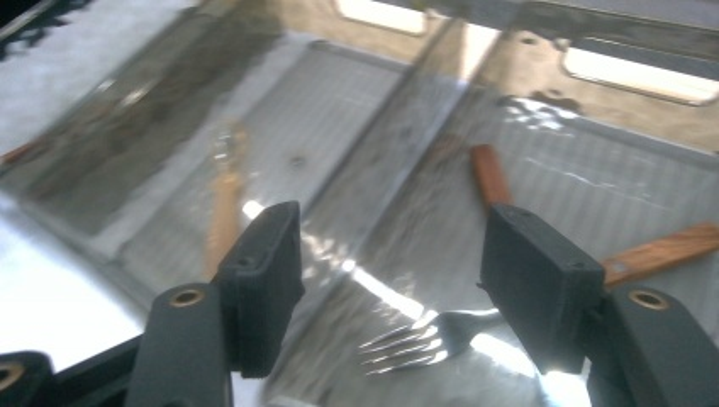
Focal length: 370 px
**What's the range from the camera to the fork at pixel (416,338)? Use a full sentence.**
From the viewpoint of this photo, the fork at pixel (416,338) is 20.5 cm away.

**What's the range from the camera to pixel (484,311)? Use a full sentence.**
From the viewpoint of this photo, pixel (484,311) is 20.8 cm away.

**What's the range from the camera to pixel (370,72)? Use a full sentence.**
From the viewpoint of this photo, pixel (370,72) is 32.0 cm away.

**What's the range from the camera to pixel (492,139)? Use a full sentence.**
From the viewpoint of this photo, pixel (492,139) is 26.5 cm away.

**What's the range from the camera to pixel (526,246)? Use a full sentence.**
From the viewpoint of this photo, pixel (526,246) is 8.0 cm away.

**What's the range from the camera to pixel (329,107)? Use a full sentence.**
From the viewpoint of this photo, pixel (329,107) is 30.5 cm away.

